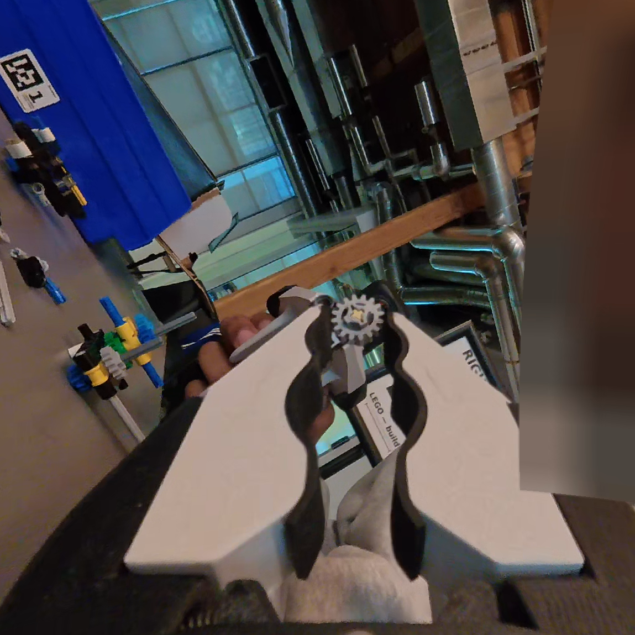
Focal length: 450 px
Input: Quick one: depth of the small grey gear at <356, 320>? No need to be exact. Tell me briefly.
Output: Around 147 mm.
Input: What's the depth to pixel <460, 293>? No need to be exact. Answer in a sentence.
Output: I'd estimate 3701 mm.
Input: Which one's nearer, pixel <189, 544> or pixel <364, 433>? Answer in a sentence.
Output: That's pixel <189, 544>.
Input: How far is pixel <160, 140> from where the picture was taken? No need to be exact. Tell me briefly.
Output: Roughly 446 mm from the viewpoint.
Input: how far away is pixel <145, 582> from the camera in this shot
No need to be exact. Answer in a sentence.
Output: It's about 62 mm away.
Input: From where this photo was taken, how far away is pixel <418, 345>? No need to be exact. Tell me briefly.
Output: Around 111 mm.
